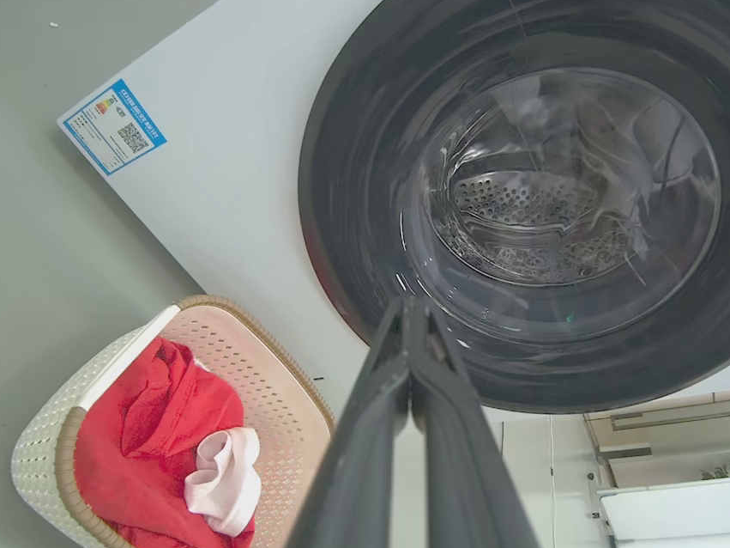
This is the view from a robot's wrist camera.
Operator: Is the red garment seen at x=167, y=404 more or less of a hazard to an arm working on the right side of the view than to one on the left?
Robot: less
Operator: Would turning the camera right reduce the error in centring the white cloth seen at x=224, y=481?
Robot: no
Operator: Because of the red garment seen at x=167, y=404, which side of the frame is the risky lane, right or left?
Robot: left
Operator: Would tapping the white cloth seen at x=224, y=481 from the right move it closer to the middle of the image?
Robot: no
